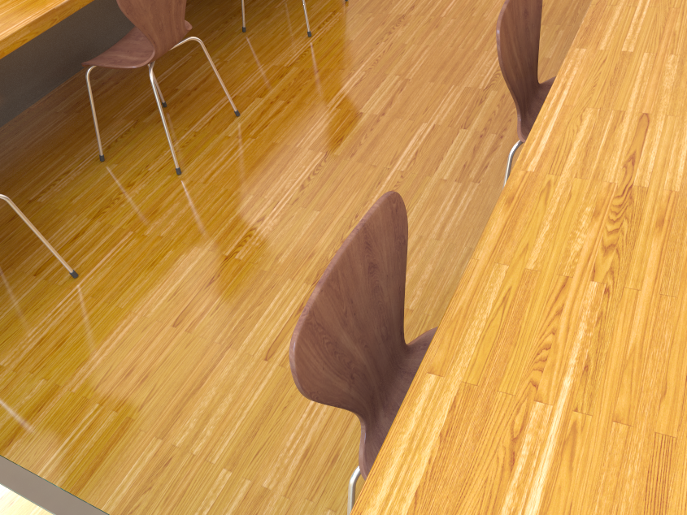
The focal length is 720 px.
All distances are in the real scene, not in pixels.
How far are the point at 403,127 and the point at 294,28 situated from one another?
3.67 ft

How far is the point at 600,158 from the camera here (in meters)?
1.30

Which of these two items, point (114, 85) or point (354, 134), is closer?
point (354, 134)

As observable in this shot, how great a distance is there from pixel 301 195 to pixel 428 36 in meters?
1.21

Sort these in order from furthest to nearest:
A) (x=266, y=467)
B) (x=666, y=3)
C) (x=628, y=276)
(x=666, y=3)
(x=266, y=467)
(x=628, y=276)

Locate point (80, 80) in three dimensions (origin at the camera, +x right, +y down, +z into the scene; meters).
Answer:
(-1.20, -0.81, 3.30)

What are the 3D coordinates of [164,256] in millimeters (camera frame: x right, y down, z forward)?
(-555, -4, 2241)

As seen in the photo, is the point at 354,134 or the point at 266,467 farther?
the point at 354,134

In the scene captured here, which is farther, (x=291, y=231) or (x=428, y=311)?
(x=291, y=231)

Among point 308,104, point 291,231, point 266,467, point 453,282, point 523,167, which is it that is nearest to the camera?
point 523,167

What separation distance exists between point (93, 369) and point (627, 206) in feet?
4.60

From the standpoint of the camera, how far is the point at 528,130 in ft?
5.88

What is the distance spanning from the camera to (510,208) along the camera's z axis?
1.23 meters

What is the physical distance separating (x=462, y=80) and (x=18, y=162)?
1765 millimetres

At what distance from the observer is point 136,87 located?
3.17 metres

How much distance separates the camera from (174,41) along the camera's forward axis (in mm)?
2483

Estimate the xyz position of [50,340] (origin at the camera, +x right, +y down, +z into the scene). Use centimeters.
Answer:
(-82, 23, 202)

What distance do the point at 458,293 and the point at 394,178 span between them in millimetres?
1330

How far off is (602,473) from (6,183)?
8.17 feet

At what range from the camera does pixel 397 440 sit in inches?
35.9

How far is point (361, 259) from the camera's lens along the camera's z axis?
3.65 ft

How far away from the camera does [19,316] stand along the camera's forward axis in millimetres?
2122

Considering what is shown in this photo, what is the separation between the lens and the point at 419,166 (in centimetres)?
241
